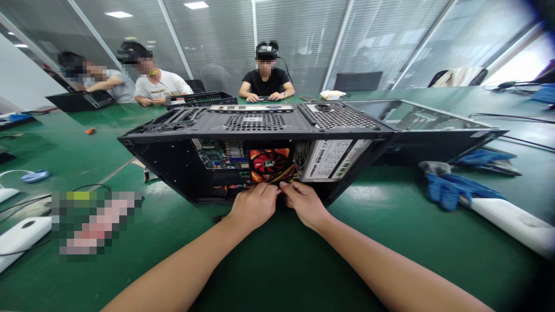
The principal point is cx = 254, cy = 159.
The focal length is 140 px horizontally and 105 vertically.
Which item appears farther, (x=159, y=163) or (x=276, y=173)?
(x=276, y=173)

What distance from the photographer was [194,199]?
0.35 meters

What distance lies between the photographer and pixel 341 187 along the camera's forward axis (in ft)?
0.86

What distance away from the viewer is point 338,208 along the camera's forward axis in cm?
33.1

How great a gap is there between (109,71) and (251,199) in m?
2.36

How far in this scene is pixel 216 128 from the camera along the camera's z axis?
18.1 cm

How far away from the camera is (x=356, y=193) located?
36.6 cm

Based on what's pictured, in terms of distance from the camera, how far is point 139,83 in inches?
53.07

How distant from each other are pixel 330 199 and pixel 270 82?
4.981ft

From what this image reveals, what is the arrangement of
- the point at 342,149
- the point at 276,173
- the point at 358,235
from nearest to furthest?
the point at 342,149 → the point at 358,235 → the point at 276,173

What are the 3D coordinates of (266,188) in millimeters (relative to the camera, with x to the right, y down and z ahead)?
(24, 76, 267)

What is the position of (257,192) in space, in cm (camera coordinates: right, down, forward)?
(0.6, 8.3, 26.0)

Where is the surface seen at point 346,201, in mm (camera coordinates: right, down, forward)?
(236, 142, 348)

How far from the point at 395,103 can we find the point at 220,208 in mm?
887

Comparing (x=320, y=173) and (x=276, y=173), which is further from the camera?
(x=276, y=173)

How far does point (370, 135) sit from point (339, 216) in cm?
27.1

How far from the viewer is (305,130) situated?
0.17 metres

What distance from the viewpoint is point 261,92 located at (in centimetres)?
140.4

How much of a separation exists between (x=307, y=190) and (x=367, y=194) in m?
0.20

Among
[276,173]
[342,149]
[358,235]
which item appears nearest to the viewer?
[342,149]

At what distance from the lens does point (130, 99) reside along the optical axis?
167.9 centimetres

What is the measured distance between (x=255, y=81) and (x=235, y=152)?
1.38 meters
